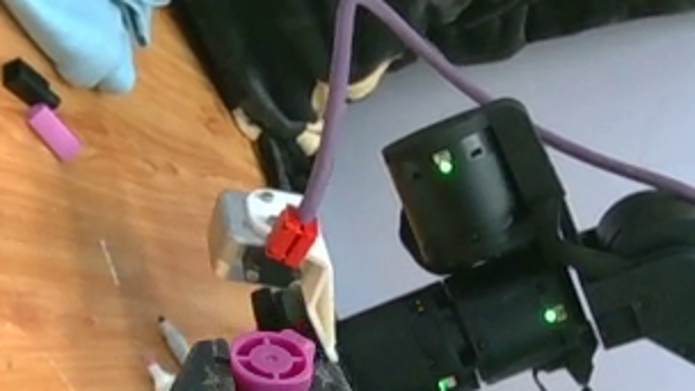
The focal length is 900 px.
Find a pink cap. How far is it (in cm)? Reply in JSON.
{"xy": [60, 140], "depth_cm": 44.9}
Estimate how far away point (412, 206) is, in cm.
41.9
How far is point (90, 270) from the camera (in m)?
0.452
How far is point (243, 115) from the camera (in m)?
0.736
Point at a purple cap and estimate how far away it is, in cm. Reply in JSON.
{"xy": [273, 364], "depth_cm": 12.7}
